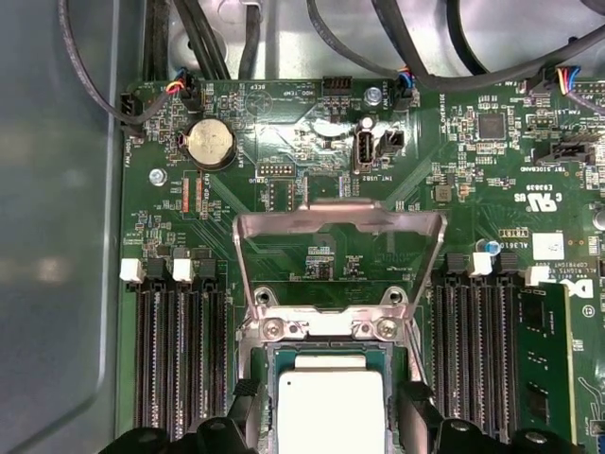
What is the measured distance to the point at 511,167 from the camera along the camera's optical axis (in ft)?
0.532

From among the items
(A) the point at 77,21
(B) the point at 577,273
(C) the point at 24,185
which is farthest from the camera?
(B) the point at 577,273

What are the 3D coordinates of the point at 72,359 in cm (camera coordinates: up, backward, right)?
(-4.6, -13.4, -8.3)

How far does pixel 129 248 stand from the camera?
0.531 feet

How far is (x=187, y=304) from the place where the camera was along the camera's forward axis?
15.6cm

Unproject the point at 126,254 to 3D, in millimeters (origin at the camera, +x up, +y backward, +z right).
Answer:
(-10, -162, -77)

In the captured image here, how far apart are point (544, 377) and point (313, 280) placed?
9.3cm

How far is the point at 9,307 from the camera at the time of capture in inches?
4.17

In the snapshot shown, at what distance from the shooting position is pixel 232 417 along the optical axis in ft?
0.366

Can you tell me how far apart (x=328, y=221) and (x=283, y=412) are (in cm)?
7.9

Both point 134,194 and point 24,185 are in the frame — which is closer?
point 24,185

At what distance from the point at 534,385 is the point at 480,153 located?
9.6 centimetres

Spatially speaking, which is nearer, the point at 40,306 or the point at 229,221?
the point at 40,306

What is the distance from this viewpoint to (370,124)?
15.4 cm

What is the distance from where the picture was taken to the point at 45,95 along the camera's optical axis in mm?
121

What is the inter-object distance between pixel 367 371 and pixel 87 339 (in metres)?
0.110

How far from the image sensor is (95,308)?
0.488 feet
